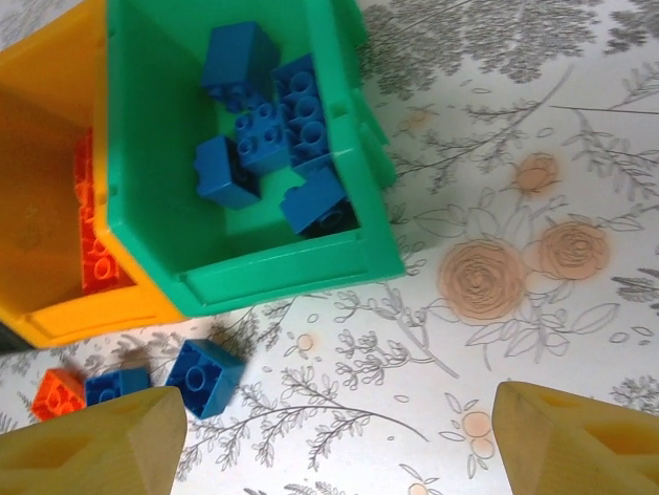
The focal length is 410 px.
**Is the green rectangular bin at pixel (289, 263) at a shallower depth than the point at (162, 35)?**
yes

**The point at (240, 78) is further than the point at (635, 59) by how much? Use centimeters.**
~4.7 cm

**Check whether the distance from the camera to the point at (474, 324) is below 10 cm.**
no

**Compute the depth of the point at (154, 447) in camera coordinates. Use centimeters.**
~8.0 cm

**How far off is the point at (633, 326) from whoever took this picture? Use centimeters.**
~16.5 cm

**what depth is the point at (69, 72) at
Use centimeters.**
~26.1 cm

